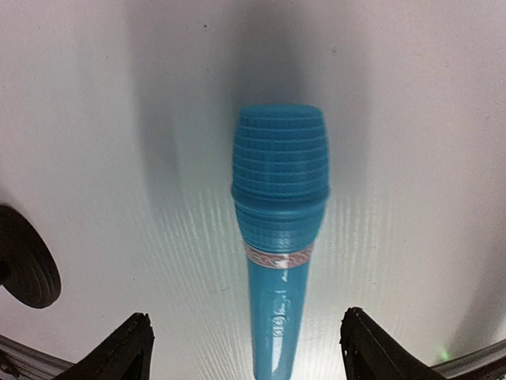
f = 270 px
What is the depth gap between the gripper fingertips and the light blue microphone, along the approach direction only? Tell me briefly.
Roughly 33 mm.
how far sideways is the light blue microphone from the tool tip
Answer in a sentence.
That's 13 mm right.
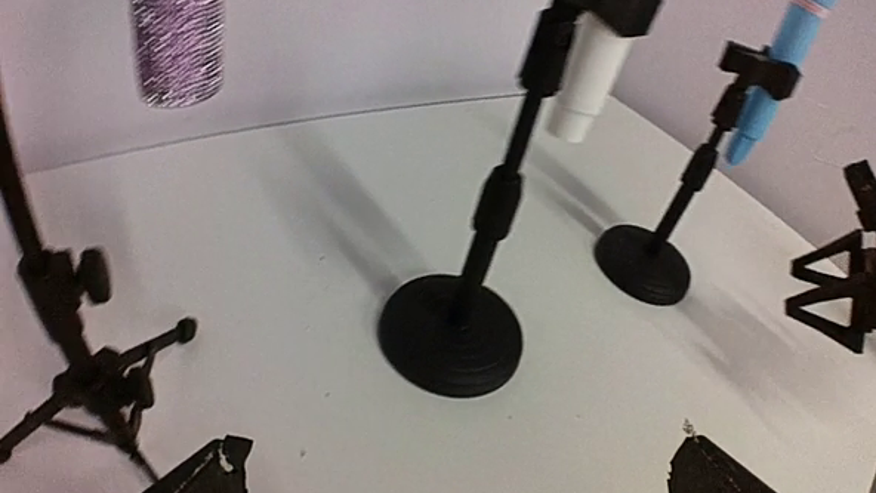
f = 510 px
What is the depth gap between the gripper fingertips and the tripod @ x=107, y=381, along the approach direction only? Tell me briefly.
Roughly 76 mm.
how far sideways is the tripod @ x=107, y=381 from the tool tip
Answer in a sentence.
That's 167 mm left.
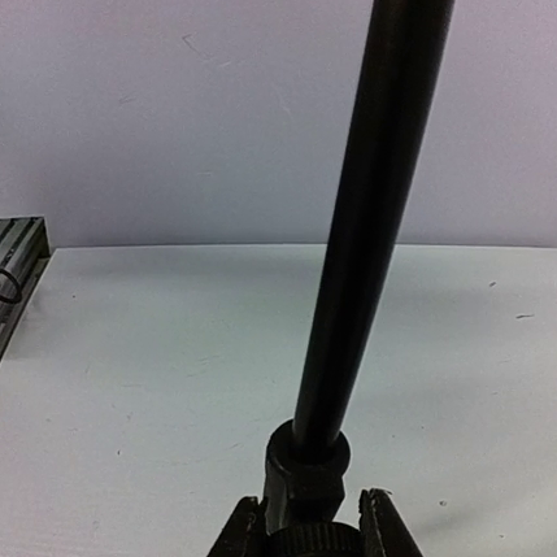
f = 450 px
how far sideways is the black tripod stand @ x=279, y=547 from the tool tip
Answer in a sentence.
That's 7 mm left.
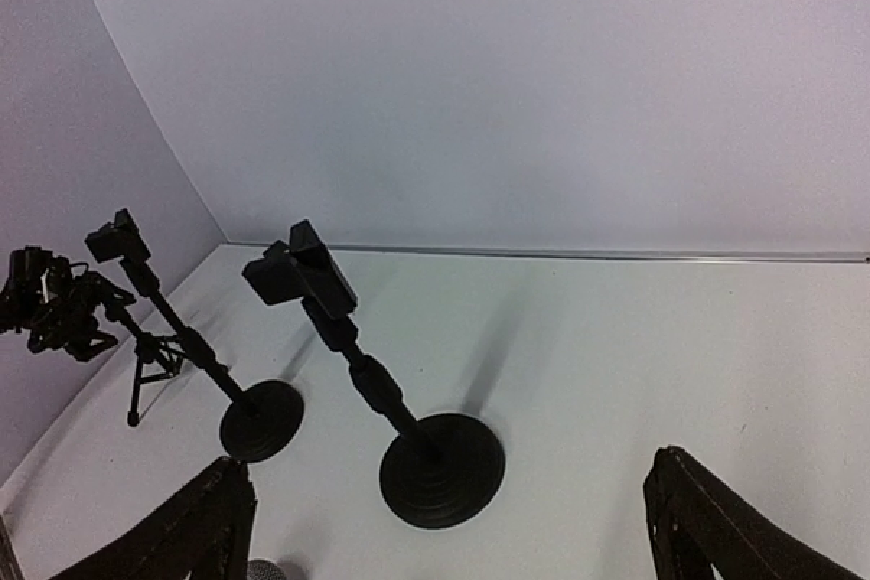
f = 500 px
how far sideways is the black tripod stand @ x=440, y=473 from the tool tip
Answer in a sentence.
That's 6 mm left.
